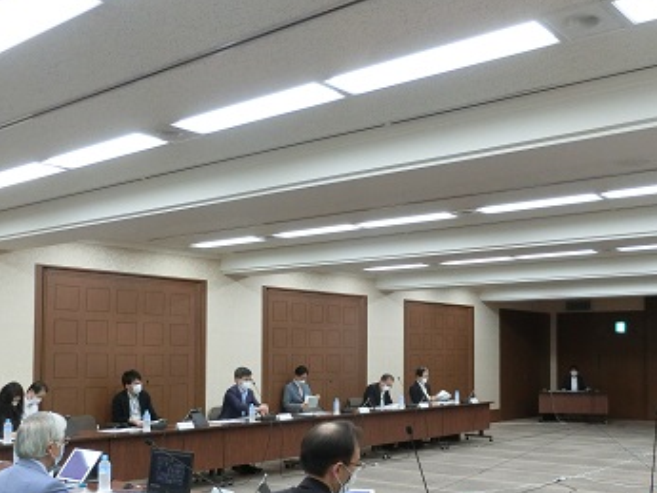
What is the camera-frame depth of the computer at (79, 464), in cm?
508.5
